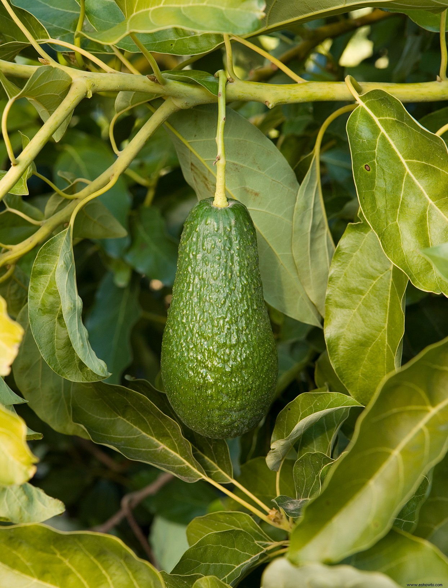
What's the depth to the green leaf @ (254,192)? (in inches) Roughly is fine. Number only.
19
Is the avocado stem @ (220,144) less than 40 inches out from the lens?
Yes
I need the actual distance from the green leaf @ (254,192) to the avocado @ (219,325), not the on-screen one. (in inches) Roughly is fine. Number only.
4
